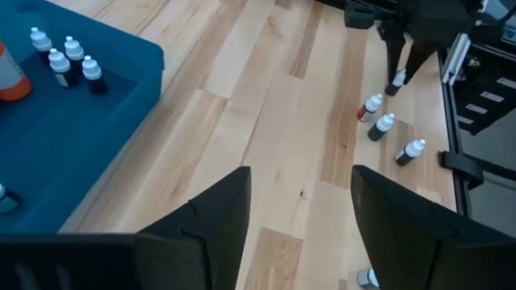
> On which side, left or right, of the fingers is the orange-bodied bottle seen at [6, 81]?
left
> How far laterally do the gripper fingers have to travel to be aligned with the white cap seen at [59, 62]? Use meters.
left by 0.25 m
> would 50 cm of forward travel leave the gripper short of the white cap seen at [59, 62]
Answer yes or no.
no
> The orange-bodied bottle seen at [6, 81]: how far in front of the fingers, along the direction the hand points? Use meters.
0.20 m
